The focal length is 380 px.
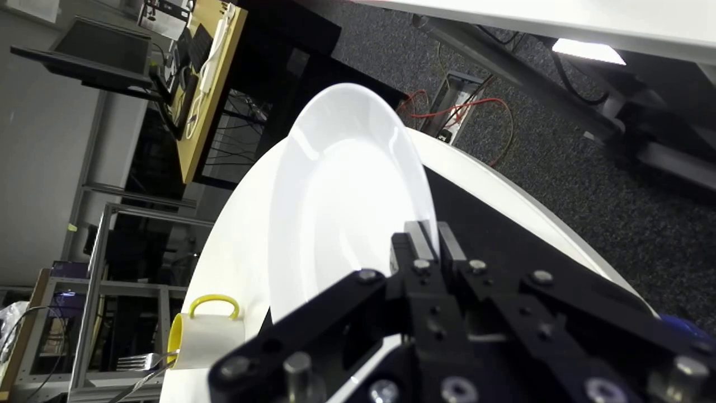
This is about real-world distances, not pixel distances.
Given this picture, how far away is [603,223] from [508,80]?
0.51 m

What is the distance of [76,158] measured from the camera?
11.904ft

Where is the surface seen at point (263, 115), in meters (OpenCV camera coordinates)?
(-0.567, -0.547, 2.453)

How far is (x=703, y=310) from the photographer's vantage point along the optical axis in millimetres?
723

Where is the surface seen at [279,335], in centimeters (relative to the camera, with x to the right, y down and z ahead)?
(-1.8, 3.3, 9.3)

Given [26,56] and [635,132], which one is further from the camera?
[26,56]

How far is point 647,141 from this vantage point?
2.549 ft

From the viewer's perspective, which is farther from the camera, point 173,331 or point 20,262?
point 20,262

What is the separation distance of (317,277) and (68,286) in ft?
9.38

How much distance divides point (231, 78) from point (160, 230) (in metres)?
3.43

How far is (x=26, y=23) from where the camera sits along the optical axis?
10.203 ft

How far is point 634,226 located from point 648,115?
0.786ft

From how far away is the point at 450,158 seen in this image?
327mm

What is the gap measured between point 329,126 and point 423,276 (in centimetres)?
15.8

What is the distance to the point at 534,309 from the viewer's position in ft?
0.31

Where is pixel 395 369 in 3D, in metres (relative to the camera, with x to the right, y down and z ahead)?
(0.009, 0.035, 0.080)

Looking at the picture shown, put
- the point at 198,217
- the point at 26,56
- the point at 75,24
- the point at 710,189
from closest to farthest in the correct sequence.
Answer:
the point at 710,189, the point at 26,56, the point at 75,24, the point at 198,217

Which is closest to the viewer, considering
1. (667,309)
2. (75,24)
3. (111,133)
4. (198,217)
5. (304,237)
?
(304,237)

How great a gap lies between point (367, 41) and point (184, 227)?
3.25 metres

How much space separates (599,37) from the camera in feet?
0.75

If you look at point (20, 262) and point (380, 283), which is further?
point (20, 262)

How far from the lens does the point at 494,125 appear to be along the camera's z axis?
1.21m

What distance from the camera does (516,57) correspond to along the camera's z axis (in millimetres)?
579
